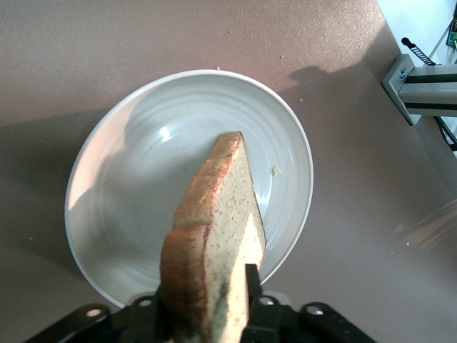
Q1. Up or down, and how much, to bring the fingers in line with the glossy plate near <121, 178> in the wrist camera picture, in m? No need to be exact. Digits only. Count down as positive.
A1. -0.06

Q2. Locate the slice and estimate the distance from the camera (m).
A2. <221, 235>, 0.13m

